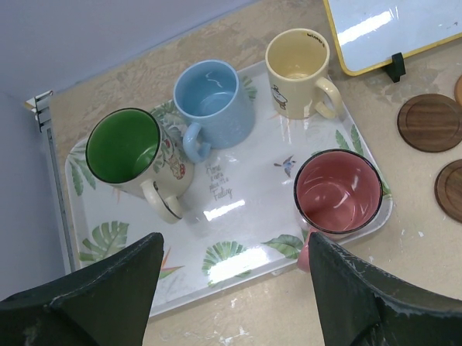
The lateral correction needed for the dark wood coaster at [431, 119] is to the right.
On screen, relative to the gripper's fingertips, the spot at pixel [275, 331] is lower.
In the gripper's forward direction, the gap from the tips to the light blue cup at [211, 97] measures 0.34 m.
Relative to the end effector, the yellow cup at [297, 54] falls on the right.
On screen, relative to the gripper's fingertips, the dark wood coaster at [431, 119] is higher.
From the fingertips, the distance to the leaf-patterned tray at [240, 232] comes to 0.28 m.
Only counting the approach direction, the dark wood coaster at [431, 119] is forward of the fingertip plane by 0.27 m.
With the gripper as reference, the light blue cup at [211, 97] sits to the left.
